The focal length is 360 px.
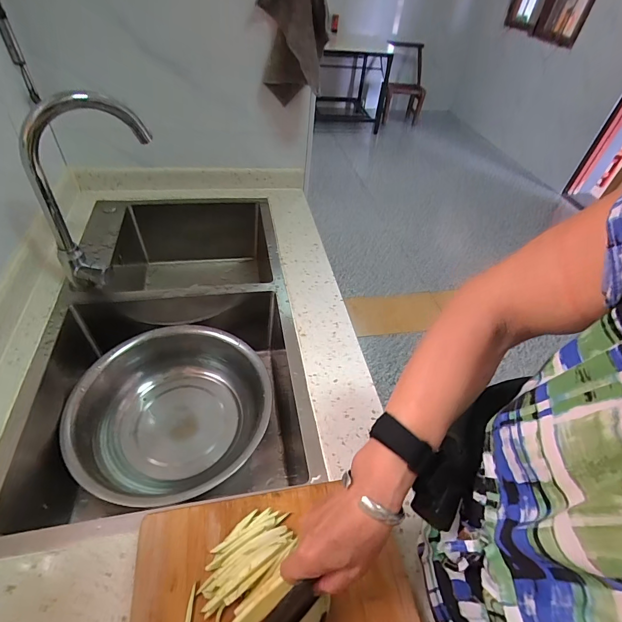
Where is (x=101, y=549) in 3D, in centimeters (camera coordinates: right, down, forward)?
(-23.7, 27.0, 40.9)

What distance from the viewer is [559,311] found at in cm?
26.5

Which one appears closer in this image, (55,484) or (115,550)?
(115,550)

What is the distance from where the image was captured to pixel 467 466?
0.357 metres

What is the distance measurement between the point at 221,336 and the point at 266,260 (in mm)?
343

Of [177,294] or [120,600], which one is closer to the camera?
[120,600]

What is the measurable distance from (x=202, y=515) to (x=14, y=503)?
46.5 centimetres

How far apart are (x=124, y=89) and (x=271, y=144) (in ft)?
1.391

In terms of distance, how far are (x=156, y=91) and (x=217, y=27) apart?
41.6 centimetres

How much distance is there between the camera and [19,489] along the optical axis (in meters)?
0.656

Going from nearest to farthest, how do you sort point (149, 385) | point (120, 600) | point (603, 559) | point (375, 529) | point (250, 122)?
point (603, 559) < point (375, 529) < point (120, 600) < point (149, 385) < point (250, 122)

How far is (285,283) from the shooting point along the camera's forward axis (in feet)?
2.494

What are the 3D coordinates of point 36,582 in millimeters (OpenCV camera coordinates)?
(-294, 291, 387)

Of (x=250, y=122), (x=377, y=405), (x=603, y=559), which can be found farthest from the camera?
(x=250, y=122)

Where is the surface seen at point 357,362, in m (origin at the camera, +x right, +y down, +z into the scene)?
(0.080, 0.089, 0.624)

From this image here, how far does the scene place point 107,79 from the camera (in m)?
0.971

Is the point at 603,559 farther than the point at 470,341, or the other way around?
the point at 470,341

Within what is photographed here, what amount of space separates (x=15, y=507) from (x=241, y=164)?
1.070 metres

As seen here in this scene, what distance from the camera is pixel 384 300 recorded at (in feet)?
6.184

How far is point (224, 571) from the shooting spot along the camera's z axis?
0.381 meters

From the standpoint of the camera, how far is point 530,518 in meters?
0.247

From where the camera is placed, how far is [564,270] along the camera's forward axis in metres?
0.264

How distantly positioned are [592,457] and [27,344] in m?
0.746
